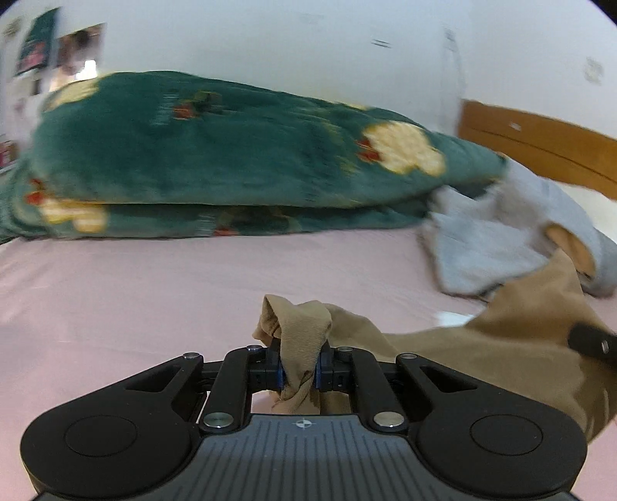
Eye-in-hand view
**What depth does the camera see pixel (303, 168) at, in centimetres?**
Pixel (303, 168) has a depth from the camera of 61.1 centimeters.

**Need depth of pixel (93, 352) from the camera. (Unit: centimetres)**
Pixel (93, 352) is at a depth of 27.6 centimeters.

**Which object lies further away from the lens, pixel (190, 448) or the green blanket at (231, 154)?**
Of pixel (190, 448) and the green blanket at (231, 154), the more remote from the camera is the green blanket at (231, 154).

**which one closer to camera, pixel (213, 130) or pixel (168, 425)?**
Of pixel (213, 130) and pixel (168, 425), the lower depth value goes to pixel (168, 425).

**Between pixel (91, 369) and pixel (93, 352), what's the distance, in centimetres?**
The distance separating pixel (91, 369) and pixel (93, 352) is roughly 2.8 centimeters.

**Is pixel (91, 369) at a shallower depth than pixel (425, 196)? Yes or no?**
Yes

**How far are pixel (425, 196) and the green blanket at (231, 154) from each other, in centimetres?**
distance from pixel (425, 196) to the green blanket at (231, 154) is roughly 54.3 centimeters

